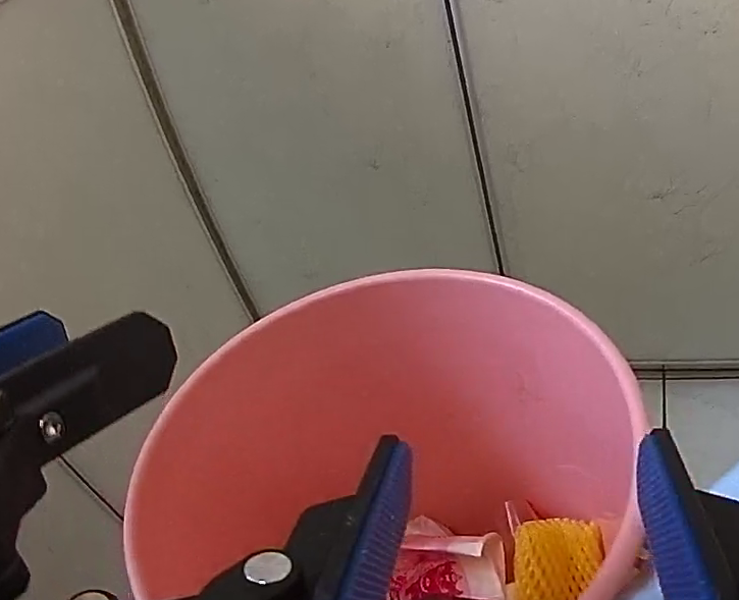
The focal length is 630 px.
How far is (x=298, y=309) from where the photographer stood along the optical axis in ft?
1.071

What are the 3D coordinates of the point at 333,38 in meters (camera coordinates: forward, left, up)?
(0.592, 0.045, 0.258)

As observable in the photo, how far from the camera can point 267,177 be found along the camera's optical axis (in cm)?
74.1

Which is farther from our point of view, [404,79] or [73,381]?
[404,79]

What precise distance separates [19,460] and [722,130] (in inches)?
23.64

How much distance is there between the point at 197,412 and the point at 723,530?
0.263 metres

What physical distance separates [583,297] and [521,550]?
445 millimetres

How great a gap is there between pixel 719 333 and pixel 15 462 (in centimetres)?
74.9

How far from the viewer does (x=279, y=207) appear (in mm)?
765

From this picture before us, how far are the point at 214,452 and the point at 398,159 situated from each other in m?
0.437

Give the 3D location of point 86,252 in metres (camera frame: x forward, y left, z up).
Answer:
(0.632, 0.311, 0.048)

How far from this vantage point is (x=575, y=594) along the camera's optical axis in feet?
1.034

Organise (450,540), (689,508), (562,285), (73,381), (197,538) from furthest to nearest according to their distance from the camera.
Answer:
1. (562,285)
2. (450,540)
3. (197,538)
4. (73,381)
5. (689,508)

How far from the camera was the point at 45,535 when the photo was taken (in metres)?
0.556

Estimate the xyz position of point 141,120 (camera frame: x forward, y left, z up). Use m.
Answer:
(0.696, 0.281, 0.206)

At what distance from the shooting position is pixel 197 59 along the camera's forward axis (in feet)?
2.161

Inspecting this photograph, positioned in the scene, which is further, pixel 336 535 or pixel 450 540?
pixel 450 540

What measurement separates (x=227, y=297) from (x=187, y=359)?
0.382 feet

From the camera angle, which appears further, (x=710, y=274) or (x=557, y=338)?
(x=710, y=274)

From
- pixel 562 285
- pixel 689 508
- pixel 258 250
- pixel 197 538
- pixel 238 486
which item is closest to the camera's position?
pixel 689 508

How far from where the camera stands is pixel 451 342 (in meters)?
0.328

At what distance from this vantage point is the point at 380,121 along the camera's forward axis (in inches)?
25.13

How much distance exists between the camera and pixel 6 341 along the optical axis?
160mm
